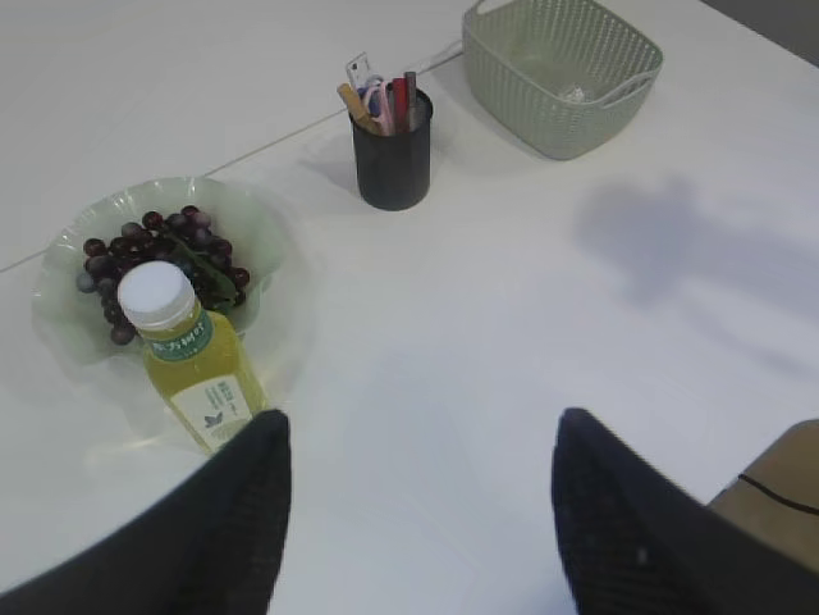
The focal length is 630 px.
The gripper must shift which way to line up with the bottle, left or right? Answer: Left.
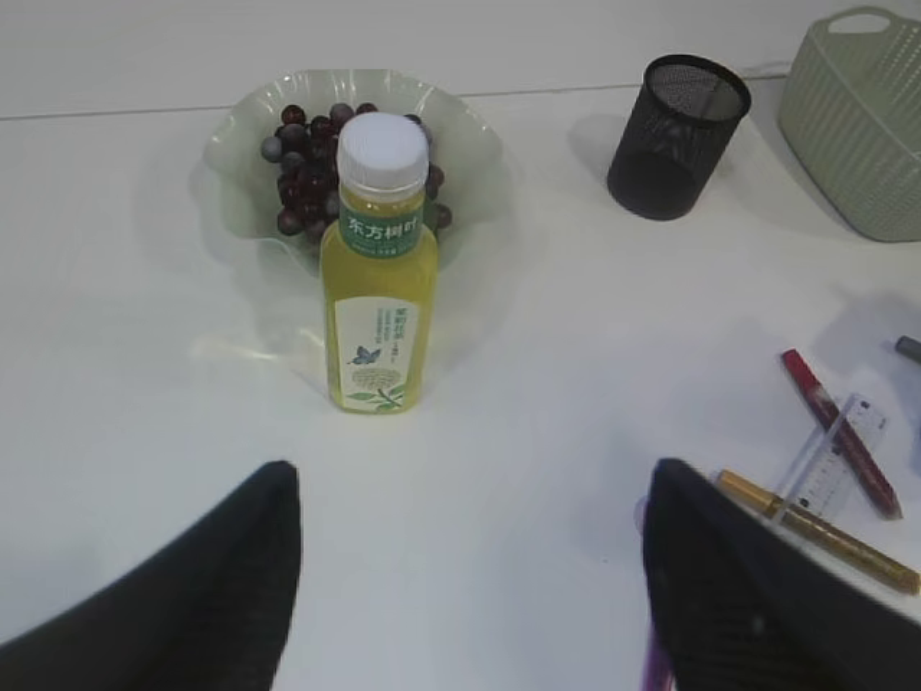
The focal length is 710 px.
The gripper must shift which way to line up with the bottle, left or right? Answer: Left.
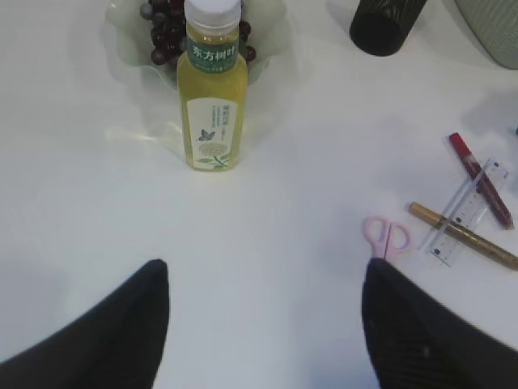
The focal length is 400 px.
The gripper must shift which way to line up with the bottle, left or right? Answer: Left.
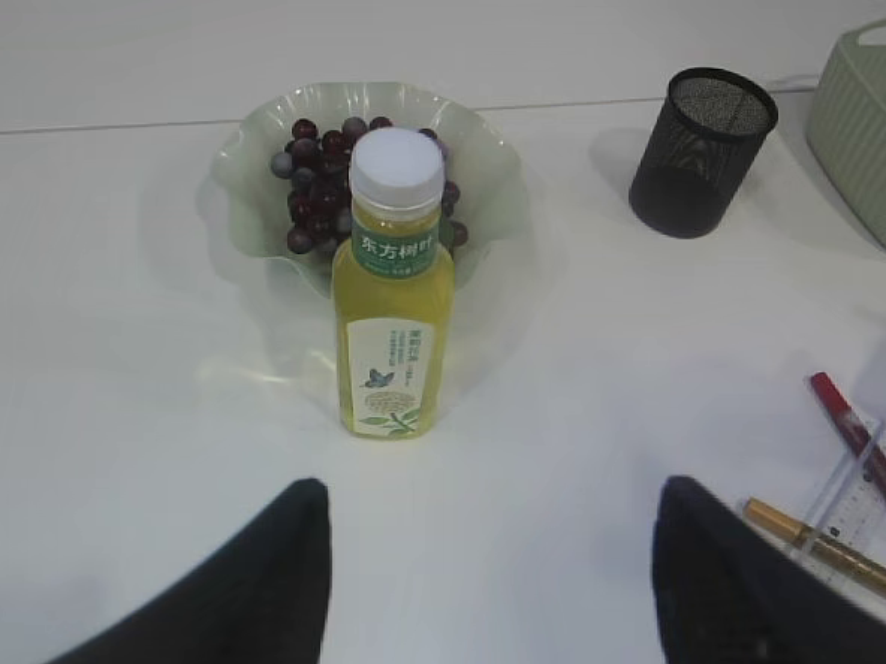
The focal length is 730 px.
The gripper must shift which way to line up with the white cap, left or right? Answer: Left.
